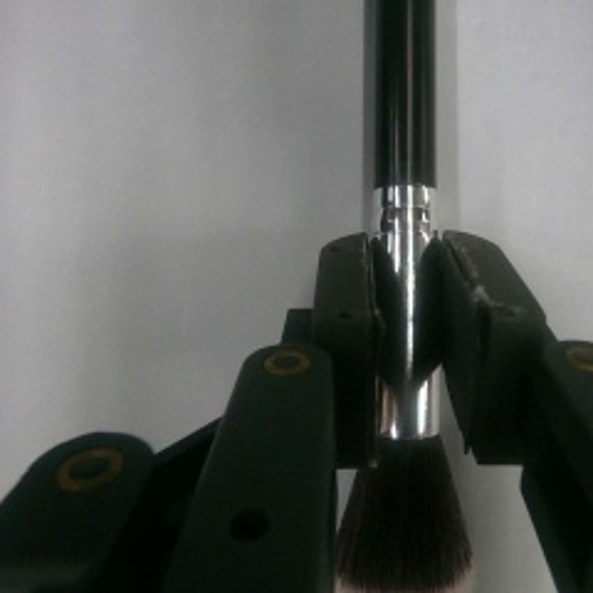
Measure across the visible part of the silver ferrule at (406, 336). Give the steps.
Real size ≈ 4.5 cm
Edge pixels: (403, 186), (409, 438)
Size in pixels = √((409 - 403)² + (438 - 186)²) = 252 px
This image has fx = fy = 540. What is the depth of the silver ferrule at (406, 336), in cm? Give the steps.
Distance = focal length · real size / size in pixels = 540 · 4.5 / 252 = 9.6 cm
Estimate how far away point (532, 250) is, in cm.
11.2
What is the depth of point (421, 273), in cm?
9.7
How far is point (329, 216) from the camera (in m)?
0.11
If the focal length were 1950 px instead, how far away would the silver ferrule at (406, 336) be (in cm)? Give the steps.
Distance = focal length · real size / size in pixels = 1950 · 4.5 / 252 = 34.8 cm
